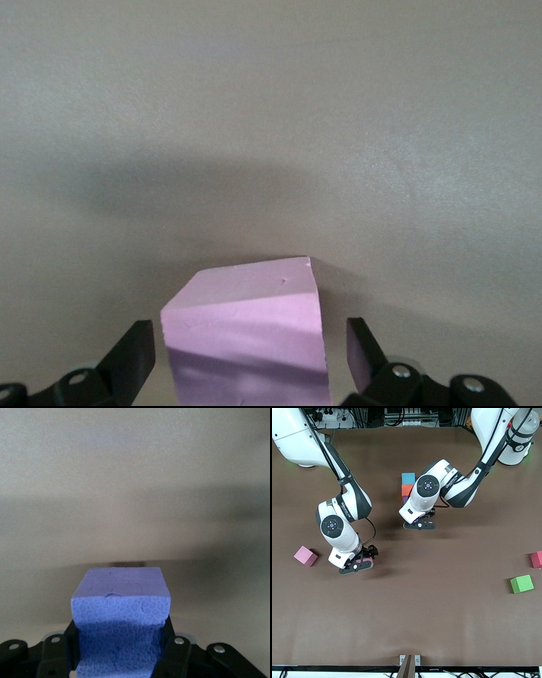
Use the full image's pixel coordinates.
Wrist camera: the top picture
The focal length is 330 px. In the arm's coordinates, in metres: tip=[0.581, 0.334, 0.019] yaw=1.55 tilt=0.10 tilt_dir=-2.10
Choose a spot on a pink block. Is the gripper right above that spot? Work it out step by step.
Pink block: pixel (246, 335)
Going straight down, the gripper lands at: (251, 323)
Error right in the image ≈ 0.004 m
Error up in the image ≈ 0.012 m (measured in the arm's xy plane; from this camera angle, the point appears below the landing spot)
Image right, in the arm's axes = (cos(yaw), sin(yaw)) = (cos(1.55), sin(1.55)) = (0.021, 1.000)
Image up, in the arm's axes = (-sin(yaw), cos(yaw)) = (-1.000, 0.021)
Move = error right × image right + error up × image up = 0.004 × (0.021, 1.000) + 0.012 × (-1.000, 0.021) = (-0.012, 0.004) m
Target = tip + move = (0.581, 0.334) + (-0.012, 0.004) = (0.569, 0.338) m
Distance to move = √((-0.012)² + 0.004²) = 0.013 m
Lined up (within 0.02 m)? 0.013 < 0.02, so yes
